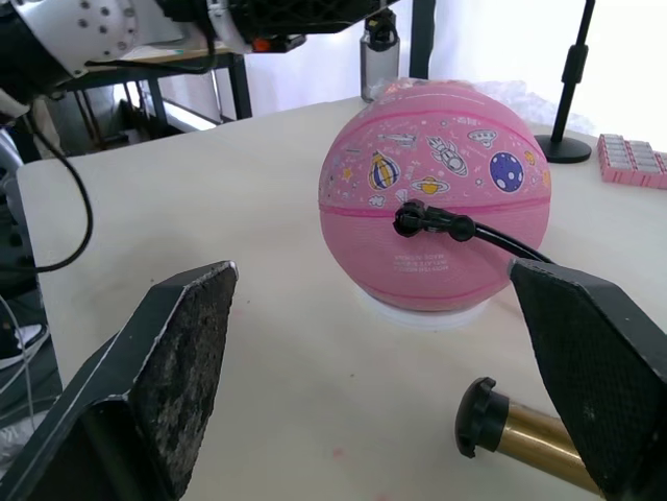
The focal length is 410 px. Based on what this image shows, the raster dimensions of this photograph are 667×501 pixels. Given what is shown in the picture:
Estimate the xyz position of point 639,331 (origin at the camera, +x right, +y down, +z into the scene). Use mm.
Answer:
(49, 14, 64)

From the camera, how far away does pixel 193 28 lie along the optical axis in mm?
278

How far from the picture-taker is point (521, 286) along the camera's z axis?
9.6cm

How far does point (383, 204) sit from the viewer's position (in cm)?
26.5

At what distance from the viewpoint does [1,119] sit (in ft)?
0.946

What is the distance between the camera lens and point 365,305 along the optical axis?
0.348 metres

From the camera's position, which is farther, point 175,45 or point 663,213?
point 663,213

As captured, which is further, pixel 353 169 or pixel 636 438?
pixel 353 169

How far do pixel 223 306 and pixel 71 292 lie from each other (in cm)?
36.1

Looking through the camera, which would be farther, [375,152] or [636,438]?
[375,152]

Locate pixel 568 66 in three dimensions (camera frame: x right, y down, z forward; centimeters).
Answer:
(33.4, -25.5, 56.8)

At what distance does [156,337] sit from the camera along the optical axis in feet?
0.205

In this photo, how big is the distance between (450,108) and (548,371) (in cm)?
22.7

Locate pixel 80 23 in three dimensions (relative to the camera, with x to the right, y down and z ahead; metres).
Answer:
(-0.172, -0.152, 0.274)

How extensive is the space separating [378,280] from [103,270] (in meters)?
0.286

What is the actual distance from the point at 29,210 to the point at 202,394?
59.2 cm

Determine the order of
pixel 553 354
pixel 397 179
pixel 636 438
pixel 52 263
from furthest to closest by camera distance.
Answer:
pixel 52 263 → pixel 397 179 → pixel 553 354 → pixel 636 438

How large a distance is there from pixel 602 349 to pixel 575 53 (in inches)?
25.09

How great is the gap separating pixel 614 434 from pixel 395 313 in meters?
0.274

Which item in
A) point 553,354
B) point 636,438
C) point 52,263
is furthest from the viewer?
point 52,263

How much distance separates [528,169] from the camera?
10.40 inches

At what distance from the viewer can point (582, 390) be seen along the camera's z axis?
7.3cm

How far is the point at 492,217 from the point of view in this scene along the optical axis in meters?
0.256
